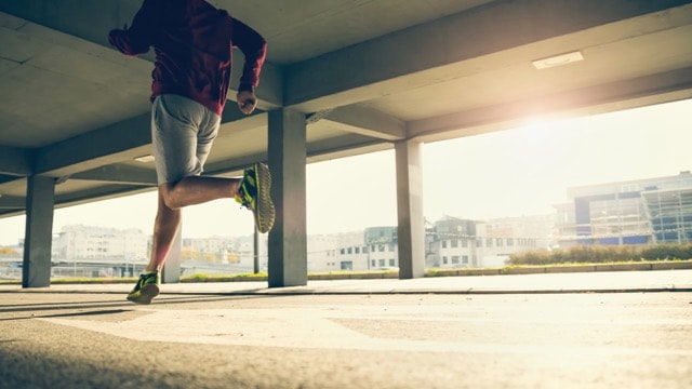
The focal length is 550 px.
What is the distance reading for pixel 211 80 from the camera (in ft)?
11.5

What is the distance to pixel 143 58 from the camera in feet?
26.2

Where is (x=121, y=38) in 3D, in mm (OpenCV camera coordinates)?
(-1331, -927, 3275)

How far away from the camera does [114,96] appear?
11.5 m

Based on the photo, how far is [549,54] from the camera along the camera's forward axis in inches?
316

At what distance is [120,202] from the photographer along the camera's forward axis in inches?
947

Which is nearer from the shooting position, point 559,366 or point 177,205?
point 559,366

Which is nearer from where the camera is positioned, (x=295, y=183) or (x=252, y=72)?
(x=252, y=72)

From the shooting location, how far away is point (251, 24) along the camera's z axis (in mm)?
8406

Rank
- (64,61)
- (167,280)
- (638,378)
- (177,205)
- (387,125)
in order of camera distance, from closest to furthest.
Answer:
(638,378), (177,205), (64,61), (387,125), (167,280)

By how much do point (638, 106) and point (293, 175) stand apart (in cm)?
723

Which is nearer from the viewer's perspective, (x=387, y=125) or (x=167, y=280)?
(x=387, y=125)

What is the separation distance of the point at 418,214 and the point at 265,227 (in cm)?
1086

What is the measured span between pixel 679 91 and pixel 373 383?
37.1ft

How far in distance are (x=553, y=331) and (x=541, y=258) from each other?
73.2 ft

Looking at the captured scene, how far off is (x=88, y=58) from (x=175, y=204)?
6917mm

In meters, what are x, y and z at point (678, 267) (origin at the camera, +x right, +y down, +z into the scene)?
(7.52, 1.65, 12.48)

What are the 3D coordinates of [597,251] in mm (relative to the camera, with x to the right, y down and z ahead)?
(9946, 2246, 21844)

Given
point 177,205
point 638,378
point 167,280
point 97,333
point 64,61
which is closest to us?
point 638,378

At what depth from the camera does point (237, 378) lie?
1.32 metres

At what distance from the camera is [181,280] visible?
21.6 m

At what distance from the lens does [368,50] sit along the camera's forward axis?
9.17 meters

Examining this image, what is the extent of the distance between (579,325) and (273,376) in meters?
1.64
